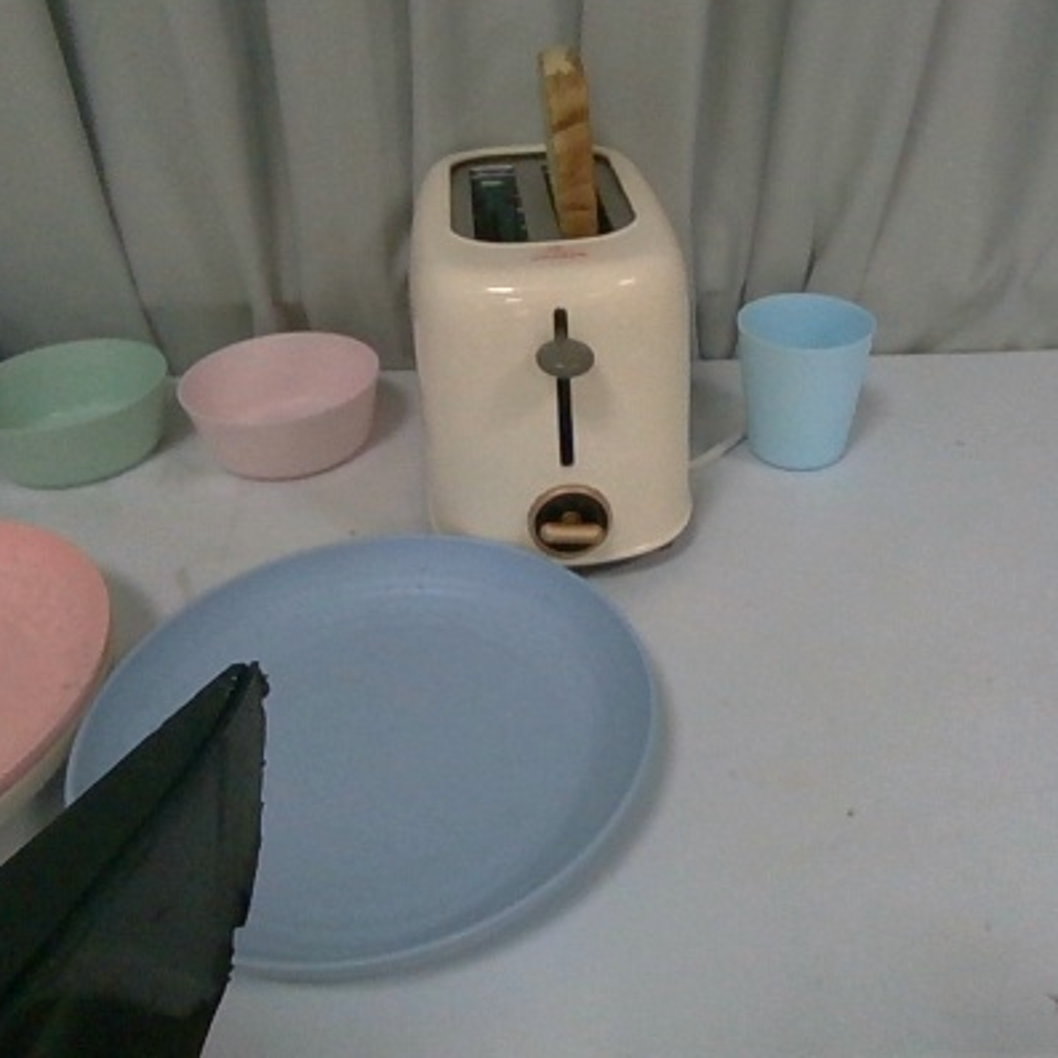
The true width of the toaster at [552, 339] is 12.7 cm.
